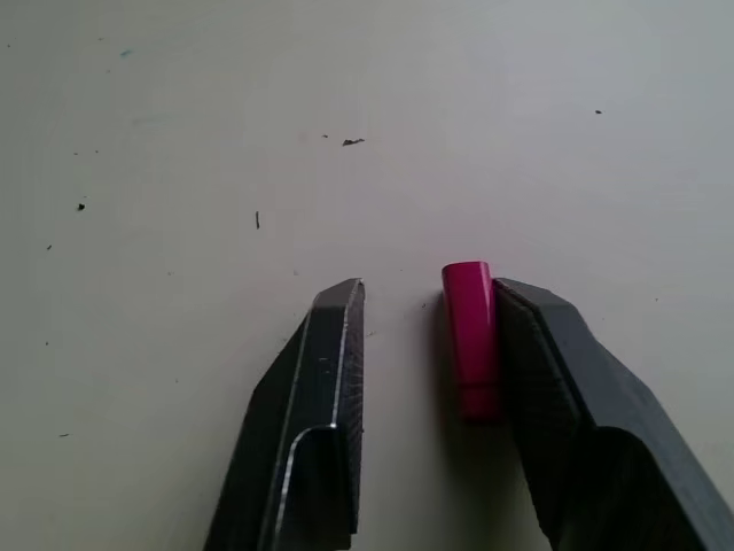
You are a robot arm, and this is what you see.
### The spot at 381,501 to the red cap at 469,336, how far?
From the spot at 381,501 to the red cap at 469,336 it is 3.5 cm.

### The spot at 427,315 to the spot at 389,465, how far?
From the spot at 427,315 to the spot at 389,465 it is 3.4 cm.

### The spot at 353,139 to the spot at 344,335, how far?
From the spot at 353,139 to the spot at 344,335 it is 7.7 cm.

### The spot at 658,309 to the spot at 471,457, how far?
From the spot at 658,309 to the spot at 471,457 it is 5.5 cm.

